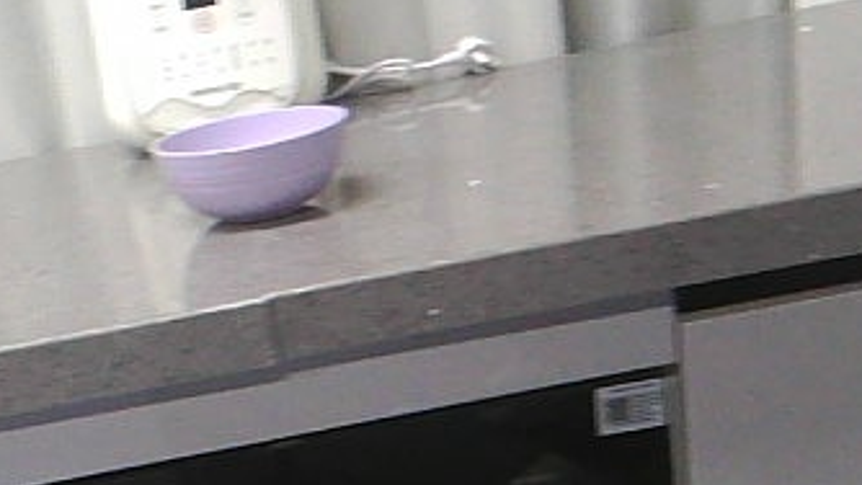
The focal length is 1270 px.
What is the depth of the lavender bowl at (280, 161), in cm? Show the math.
True size ≈ 11.2 cm
Endpoints: (171, 180), (339, 152)
Apparent size = √((339 - 171)² + (180 - 152)²) = 170 px
Distance = focal length × true size / apparent size = 1270 × 11.2 / 170 = 83.7 cm
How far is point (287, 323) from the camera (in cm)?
69.8
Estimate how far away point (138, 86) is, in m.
1.103
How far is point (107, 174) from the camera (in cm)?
112.6
